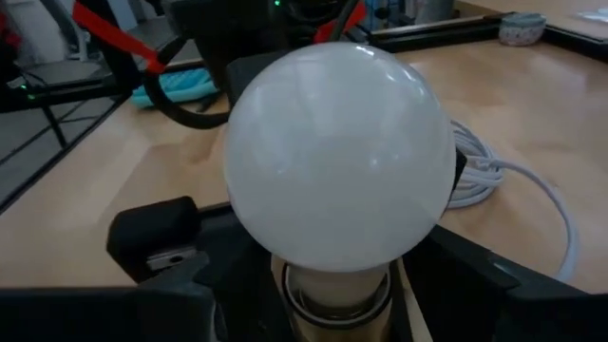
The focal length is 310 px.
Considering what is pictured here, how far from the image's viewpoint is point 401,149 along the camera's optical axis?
0.206ft

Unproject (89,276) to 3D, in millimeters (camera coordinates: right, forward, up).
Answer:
(-161, 227, -78)

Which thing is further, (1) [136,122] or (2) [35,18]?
(2) [35,18]

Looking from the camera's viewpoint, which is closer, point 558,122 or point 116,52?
point 558,122

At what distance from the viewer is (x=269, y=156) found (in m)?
0.07

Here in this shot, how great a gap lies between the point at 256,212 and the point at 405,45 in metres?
0.56

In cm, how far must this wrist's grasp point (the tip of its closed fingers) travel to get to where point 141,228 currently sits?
9.3

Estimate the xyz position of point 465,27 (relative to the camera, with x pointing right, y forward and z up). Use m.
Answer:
(0.286, 0.550, 0.261)

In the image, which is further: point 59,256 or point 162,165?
point 162,165

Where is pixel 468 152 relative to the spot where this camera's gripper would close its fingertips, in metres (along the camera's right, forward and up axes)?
(0.135, 0.166, 0.036)

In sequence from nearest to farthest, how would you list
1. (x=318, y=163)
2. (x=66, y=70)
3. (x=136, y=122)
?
1. (x=318, y=163)
2. (x=136, y=122)
3. (x=66, y=70)

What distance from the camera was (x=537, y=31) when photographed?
477mm

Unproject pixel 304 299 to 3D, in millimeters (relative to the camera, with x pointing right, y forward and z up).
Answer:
(-1, 101, -42)

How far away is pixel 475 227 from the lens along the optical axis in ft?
0.72

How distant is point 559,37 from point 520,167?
382mm

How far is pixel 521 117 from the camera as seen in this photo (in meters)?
0.33

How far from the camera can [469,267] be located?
0.07 meters

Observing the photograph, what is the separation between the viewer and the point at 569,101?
0.34 m

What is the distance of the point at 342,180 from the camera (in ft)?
0.20

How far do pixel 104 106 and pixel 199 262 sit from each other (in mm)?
622

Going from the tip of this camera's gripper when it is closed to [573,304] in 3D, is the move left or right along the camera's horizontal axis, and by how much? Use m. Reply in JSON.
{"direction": "right", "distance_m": 0.027}

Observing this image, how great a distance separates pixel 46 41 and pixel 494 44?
4014 millimetres

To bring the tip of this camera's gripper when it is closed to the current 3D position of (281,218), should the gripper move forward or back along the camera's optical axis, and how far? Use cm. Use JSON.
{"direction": "back", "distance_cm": 4.4}

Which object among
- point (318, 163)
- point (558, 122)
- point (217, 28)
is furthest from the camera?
point (558, 122)

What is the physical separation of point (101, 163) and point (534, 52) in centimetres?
62.3

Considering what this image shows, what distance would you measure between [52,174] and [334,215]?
1.386 ft

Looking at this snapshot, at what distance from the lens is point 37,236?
0.27 metres
